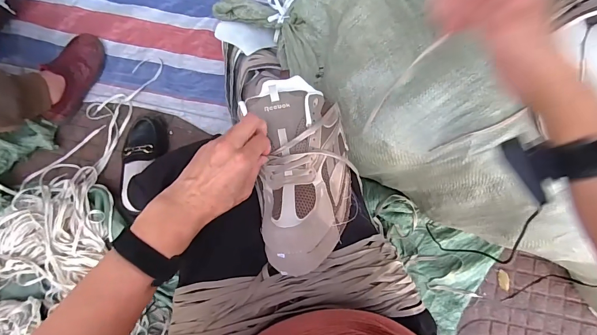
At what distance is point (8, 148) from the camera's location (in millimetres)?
789

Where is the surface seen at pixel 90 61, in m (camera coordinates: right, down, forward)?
(-0.528, -0.270, 0.834)

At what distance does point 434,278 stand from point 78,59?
1.009m

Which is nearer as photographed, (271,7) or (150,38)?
(271,7)

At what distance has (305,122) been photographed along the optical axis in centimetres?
42.8

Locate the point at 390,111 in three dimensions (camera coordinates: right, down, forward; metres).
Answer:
(0.140, -0.085, 0.501)

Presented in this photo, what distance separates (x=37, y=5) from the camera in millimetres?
851

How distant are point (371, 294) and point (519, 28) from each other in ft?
1.043

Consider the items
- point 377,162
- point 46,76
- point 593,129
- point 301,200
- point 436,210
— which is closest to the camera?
point 593,129

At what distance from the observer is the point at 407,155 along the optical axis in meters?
0.529

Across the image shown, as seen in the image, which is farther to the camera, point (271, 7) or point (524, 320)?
point (524, 320)

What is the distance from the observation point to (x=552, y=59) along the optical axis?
267mm

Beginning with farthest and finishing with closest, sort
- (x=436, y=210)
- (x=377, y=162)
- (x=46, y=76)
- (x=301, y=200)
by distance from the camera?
(x=46, y=76) → (x=436, y=210) → (x=377, y=162) → (x=301, y=200)

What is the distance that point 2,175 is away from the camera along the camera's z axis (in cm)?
79.0

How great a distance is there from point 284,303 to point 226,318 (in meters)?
0.075

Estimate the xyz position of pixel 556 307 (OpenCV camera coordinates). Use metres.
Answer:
(0.613, 0.333, 0.778)

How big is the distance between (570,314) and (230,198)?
0.884 meters

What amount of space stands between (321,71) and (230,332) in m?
0.456

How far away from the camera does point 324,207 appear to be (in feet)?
1.355

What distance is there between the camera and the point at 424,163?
54.4 cm

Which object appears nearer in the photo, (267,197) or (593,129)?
(593,129)

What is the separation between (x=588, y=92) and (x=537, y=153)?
0.225ft

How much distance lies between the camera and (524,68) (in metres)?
0.288
